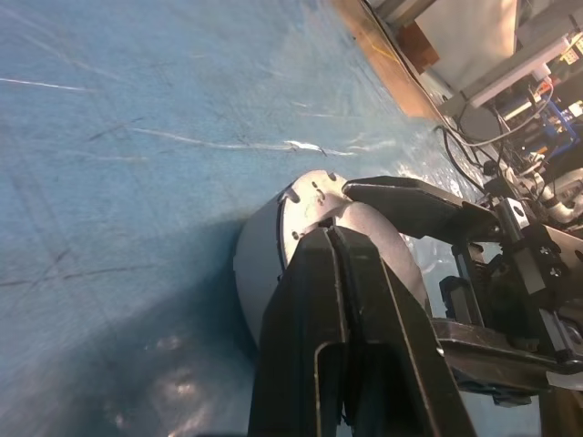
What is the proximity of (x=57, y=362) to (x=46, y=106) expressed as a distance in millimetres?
84

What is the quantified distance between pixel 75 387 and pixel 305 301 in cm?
6.5

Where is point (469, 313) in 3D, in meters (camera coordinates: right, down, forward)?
(0.074, 0.039, 0.148)

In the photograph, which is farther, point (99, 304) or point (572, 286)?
point (572, 286)

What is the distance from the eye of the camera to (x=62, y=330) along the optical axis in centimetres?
9.1

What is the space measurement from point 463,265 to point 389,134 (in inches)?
12.11

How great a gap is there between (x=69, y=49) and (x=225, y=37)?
127 millimetres

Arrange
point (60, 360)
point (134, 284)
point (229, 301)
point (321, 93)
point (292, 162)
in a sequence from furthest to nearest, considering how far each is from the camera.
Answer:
point (321, 93)
point (292, 162)
point (229, 301)
point (134, 284)
point (60, 360)

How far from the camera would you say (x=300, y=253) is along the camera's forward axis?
8.1cm

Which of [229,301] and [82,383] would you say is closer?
[82,383]

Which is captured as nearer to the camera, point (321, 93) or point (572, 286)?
point (572, 286)

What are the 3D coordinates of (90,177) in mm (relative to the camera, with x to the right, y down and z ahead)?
(-67, -14, 118)

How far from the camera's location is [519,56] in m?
0.82

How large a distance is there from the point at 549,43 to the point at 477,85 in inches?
6.27

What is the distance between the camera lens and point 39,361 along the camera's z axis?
0.08m

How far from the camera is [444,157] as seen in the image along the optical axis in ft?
2.10

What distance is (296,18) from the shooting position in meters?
0.41

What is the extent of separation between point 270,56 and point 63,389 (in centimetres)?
26.7

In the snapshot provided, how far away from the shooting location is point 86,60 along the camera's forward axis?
0.466 feet

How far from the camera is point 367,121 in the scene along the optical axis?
0.40 meters

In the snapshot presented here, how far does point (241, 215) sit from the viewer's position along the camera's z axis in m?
0.16

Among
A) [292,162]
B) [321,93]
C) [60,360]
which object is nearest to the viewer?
[60,360]

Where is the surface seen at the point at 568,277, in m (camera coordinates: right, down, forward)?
(0.100, 0.020, 0.128)
